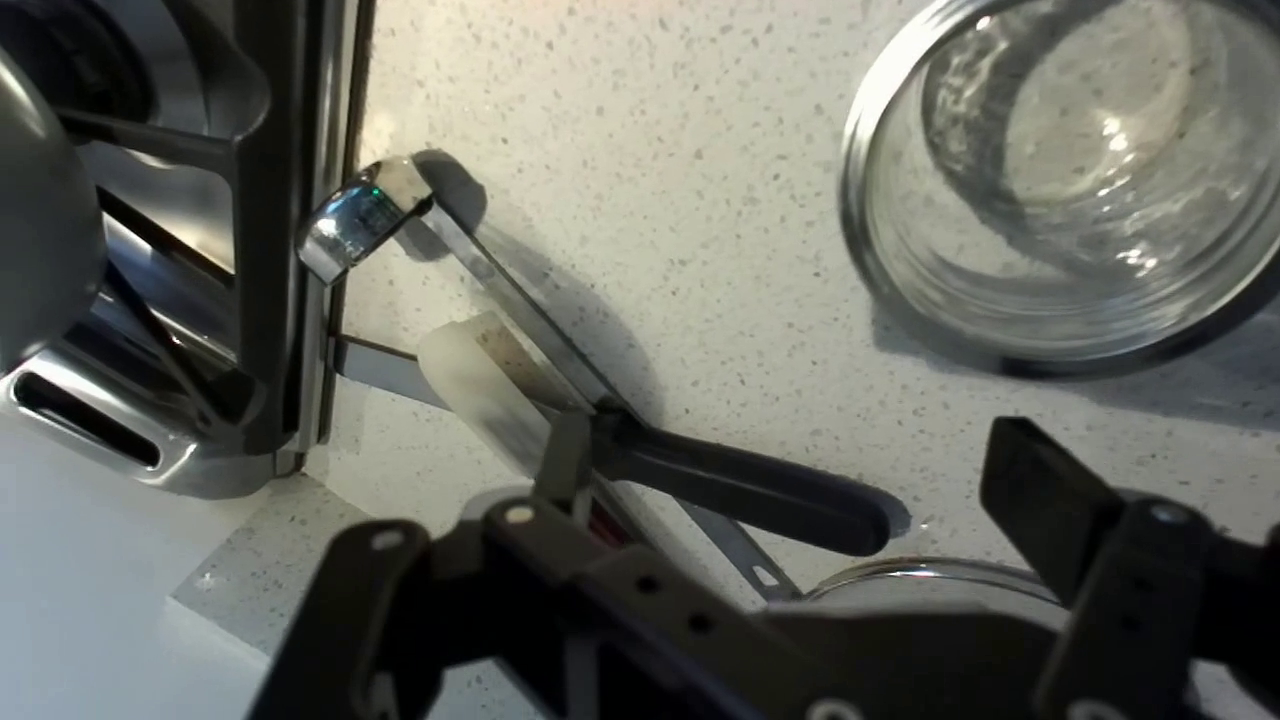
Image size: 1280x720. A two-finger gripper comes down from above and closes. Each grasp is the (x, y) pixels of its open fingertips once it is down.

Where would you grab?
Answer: [[777, 538], [783, 426]]

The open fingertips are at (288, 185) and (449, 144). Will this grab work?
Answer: No

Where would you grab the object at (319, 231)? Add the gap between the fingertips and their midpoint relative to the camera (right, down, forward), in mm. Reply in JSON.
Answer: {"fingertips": [[336, 158], [423, 247]], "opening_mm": 44, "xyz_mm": [-100, -60, 279]}

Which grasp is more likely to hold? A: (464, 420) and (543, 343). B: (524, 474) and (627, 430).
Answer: A

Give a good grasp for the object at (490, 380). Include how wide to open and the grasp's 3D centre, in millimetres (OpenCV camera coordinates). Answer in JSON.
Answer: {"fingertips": [[422, 310], [569, 433]], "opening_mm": 88, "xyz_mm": [-69, 5, 341]}

